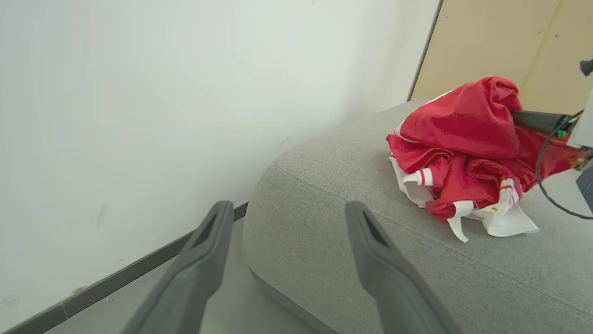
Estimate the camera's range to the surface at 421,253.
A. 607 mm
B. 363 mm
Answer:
B.
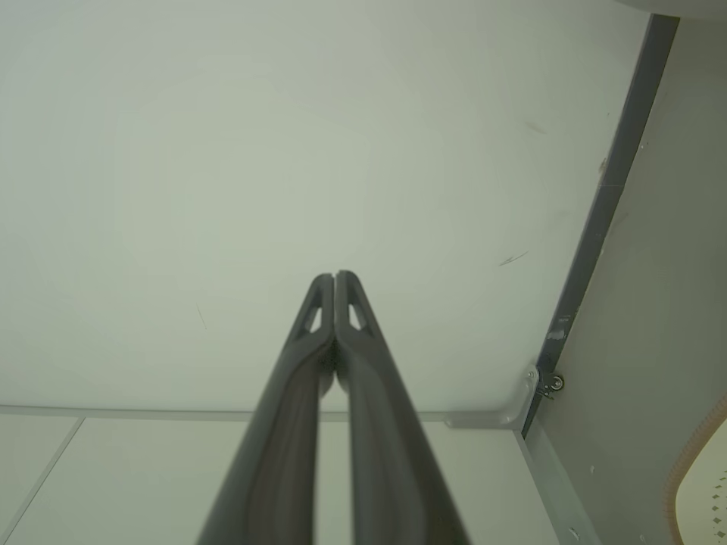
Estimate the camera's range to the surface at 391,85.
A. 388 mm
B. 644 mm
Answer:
B.
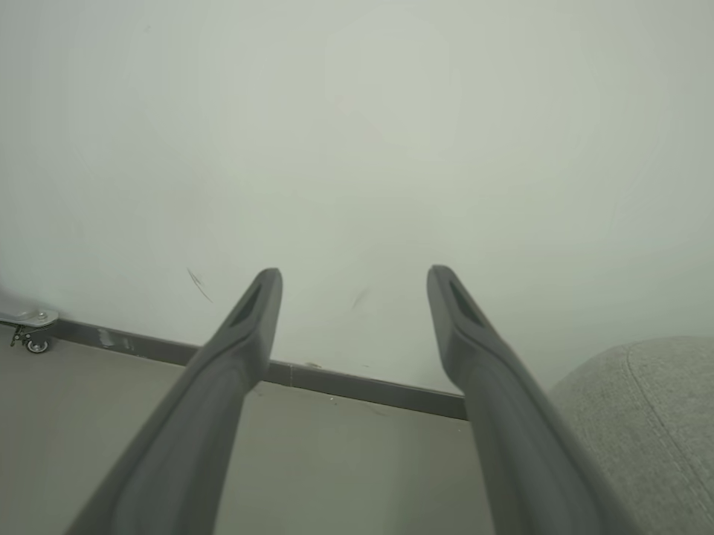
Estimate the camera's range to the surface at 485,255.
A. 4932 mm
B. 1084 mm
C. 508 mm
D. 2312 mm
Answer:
C.
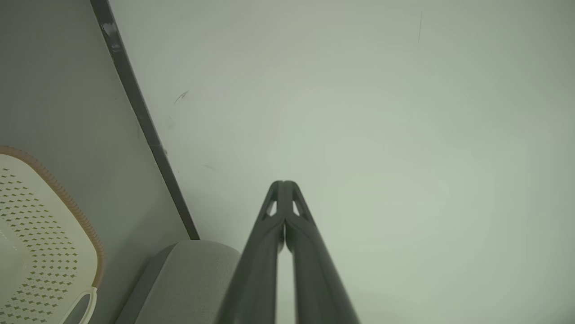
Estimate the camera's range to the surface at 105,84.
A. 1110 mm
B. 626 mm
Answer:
B.
